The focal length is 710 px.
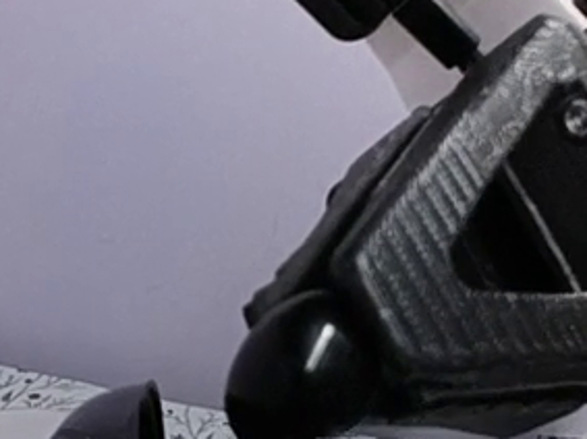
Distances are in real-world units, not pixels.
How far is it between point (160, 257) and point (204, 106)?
0.171m

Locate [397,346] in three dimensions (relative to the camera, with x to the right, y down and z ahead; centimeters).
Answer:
(1.1, 1.3, 7.2)

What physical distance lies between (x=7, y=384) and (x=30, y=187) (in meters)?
0.229

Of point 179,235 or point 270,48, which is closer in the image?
point 270,48

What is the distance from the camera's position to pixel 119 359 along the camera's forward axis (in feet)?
2.587

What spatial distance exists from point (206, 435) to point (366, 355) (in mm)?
611

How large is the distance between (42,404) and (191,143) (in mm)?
313

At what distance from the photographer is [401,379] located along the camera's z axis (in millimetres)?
73

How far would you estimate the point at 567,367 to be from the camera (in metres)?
0.085

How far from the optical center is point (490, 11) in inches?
6.11

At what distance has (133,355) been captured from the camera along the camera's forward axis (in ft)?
2.572

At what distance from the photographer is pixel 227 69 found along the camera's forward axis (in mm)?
715

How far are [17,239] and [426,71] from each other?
729mm

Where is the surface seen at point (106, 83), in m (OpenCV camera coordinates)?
(-0.202, -0.150, 0.745)

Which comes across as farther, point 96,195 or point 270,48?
point 96,195

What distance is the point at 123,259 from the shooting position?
30.33 inches

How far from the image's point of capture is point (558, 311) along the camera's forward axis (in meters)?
0.087

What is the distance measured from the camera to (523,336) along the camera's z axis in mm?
81

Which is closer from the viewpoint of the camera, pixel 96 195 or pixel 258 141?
pixel 258 141

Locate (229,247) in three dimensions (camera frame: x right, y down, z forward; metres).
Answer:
(-0.068, 0.029, 0.742)

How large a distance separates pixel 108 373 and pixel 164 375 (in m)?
0.072
